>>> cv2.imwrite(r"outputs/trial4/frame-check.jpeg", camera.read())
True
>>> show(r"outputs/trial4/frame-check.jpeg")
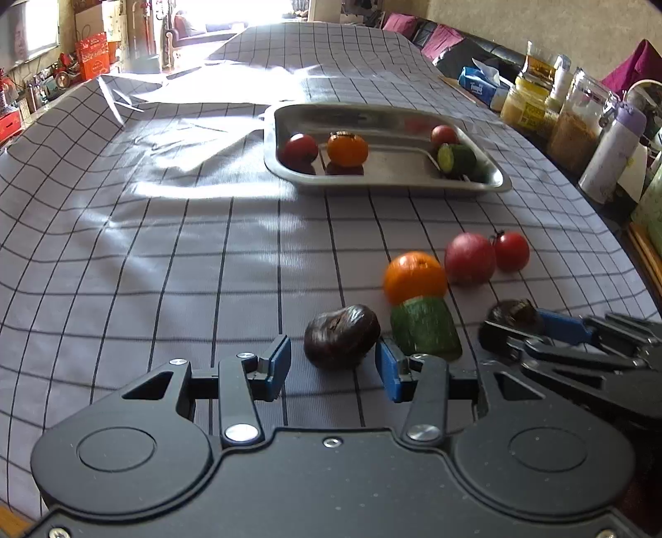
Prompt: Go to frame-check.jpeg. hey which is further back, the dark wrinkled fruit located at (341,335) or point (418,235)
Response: point (418,235)

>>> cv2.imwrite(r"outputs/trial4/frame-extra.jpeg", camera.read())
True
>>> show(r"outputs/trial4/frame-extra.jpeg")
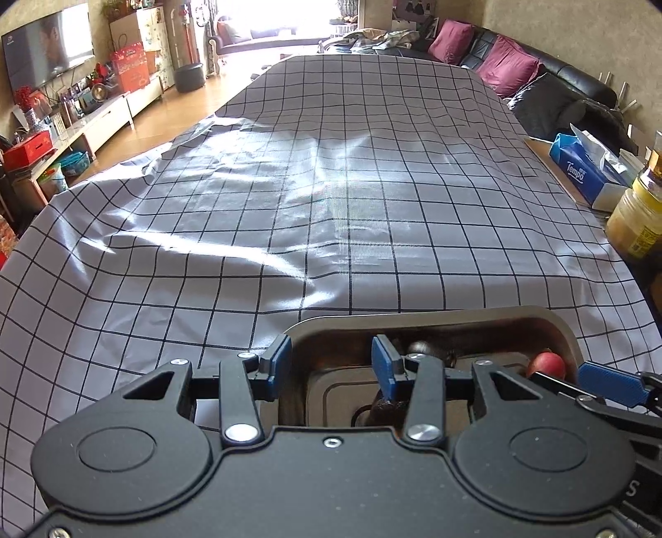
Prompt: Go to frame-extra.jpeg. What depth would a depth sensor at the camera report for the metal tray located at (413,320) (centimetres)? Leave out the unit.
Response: 21.6

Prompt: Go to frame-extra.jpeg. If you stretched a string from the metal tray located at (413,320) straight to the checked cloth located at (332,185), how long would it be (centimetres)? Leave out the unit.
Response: 20.1

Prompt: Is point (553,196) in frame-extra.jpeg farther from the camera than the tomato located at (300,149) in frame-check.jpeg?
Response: Yep

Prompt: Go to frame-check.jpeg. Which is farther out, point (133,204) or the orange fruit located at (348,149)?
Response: orange fruit located at (348,149)

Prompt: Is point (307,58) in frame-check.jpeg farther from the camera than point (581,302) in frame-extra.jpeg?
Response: Yep

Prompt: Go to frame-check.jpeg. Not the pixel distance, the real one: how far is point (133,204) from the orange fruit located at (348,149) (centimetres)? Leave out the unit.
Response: 21.3

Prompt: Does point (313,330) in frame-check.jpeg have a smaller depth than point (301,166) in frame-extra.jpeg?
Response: Yep

